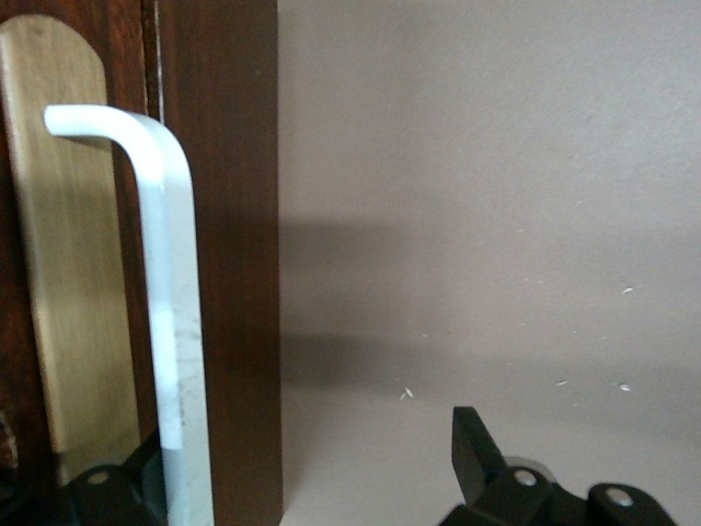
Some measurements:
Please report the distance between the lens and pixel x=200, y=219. About 17.1 cm.
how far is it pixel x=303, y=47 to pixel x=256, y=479 About 24.8 cm.
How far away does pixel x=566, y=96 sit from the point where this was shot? About 21.1 cm.
